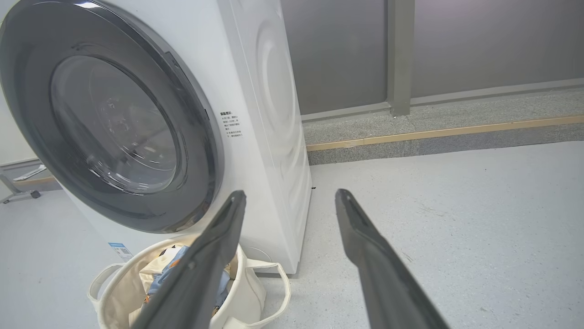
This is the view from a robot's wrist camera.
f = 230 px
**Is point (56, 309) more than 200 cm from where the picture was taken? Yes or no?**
No

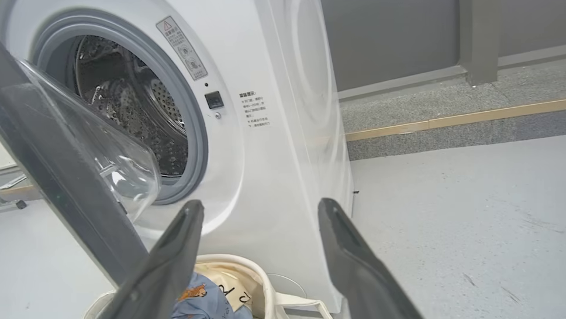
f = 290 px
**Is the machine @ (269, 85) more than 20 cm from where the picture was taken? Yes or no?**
Yes

